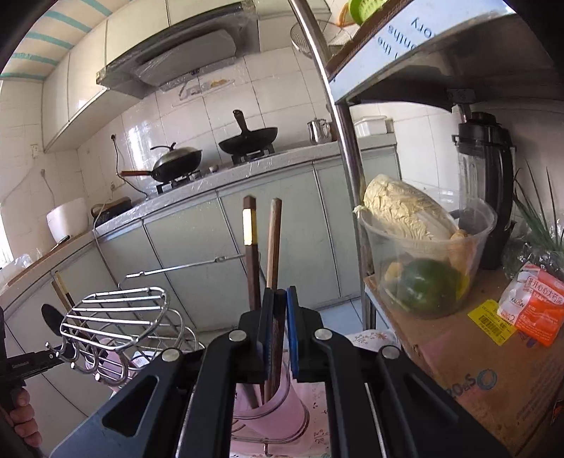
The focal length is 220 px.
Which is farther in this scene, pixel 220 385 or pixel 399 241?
pixel 399 241

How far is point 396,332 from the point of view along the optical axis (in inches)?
11.23

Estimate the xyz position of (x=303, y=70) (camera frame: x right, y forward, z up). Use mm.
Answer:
(145, 1090, 1102)

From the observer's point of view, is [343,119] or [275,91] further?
[275,91]

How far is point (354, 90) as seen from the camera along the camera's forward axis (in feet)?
0.757

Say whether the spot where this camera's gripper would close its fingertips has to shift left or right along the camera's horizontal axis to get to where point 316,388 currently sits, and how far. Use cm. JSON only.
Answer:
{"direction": "right", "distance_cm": 4.9}

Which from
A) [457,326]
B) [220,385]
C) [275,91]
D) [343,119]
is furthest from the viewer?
[275,91]

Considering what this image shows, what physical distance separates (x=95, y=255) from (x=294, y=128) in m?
1.386

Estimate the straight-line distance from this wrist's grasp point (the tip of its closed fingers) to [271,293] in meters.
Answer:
0.019

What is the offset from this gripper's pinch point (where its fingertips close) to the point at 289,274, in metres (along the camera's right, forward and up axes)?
(0.039, 0.840, -0.118)

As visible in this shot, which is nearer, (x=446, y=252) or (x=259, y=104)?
(x=446, y=252)

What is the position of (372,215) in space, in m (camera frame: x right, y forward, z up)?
(0.152, 0.341, 0.042)

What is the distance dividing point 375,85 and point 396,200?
183 mm

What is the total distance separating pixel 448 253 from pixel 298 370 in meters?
0.314

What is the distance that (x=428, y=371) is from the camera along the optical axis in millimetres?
194

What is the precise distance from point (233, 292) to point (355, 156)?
0.833 m

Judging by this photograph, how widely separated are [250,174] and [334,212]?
0.368 metres

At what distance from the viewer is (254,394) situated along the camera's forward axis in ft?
0.383

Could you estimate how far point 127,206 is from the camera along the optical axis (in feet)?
3.776

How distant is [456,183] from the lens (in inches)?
19.21

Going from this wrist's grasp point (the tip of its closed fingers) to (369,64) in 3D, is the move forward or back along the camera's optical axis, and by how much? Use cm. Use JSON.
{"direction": "forward", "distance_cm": 3.4}

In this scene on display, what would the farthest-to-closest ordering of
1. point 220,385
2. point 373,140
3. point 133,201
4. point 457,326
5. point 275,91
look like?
point 133,201
point 275,91
point 373,140
point 457,326
point 220,385

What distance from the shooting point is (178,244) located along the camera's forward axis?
89.0cm

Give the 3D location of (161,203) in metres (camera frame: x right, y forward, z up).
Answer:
(-0.502, 0.811, 0.155)

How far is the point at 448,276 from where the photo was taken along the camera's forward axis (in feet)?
0.823

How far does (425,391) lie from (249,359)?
2.48 inches

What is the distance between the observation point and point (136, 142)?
1.187m
